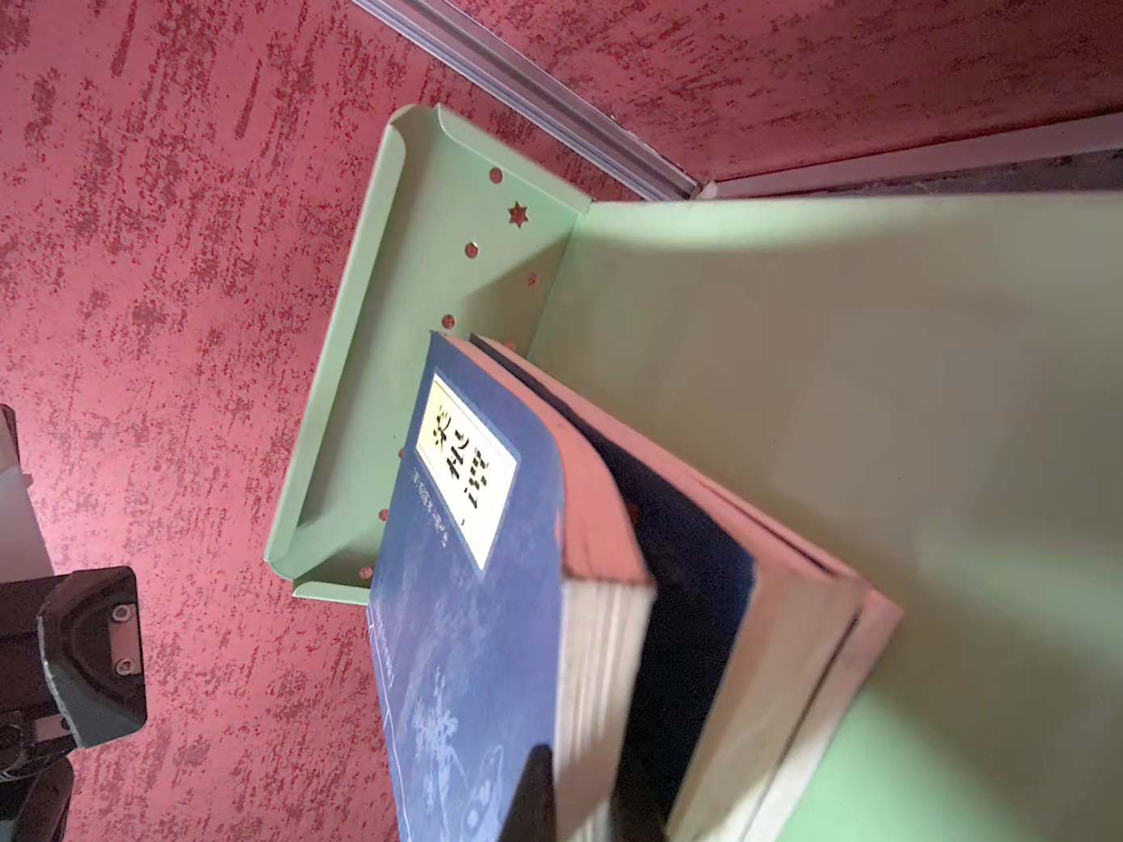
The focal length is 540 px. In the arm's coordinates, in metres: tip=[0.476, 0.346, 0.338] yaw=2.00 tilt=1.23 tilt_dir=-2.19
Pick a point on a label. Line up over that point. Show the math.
Label: pixel (465, 458)
Going straight down, the gripper lands at: (754, 785)
Error right in the picture: about -0.043 m
Error up in the picture: about 0.079 m
Picture right, in the arm's axes = (cos(yaw), sin(yaw)) = (cos(2.00), sin(2.00)) = (-0.416, 0.909)
Picture up, in the arm's axes = (-sin(yaw), cos(yaw)) = (-0.909, -0.416)
Move = error right * picture right + error up * picture up = -0.043 * (-0.416, 0.909) + 0.079 * (-0.909, -0.416) = (-0.054, -0.072) m
Target = tip + move = (0.476, 0.346) + (-0.054, -0.072) = (0.422, 0.274) m
Distance to move = sqrt((-0.054)^2 + (-0.072)^2) = 0.090 m
Lined up before moving (within 0.02 m)? 0.090 >= 0.02, so no
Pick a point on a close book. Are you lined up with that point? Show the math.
Close book: pixel (594, 609)
Going straight down, the gripper lands at: (754, 785)
Error right in the picture: about 0.025 m, ignoring height (the point only appears left of the landing spot because of the viewpoint)
Error up in the picture: about 0.021 m
Picture right, in the arm's axes = (cos(yaw), sin(yaw)) = (cos(2.00), sin(2.00)) = (-0.416, 0.909)
Picture up, in the arm's axes = (-sin(yaw), cos(yaw)) = (-0.909, -0.416)
Move = error right * picture right + error up * picture up = 0.025 * (-0.416, 0.909) + 0.021 * (-0.909, -0.416) = (-0.029, 0.014) m
Target = tip + move = (0.476, 0.346) + (-0.029, 0.014) = (0.447, 0.360) m
Distance to move = sqrt((-0.029)^2 + 0.014^2) = 0.032 m
Lined up (within 0.02 m)? 0.032 >= 0.02, so no
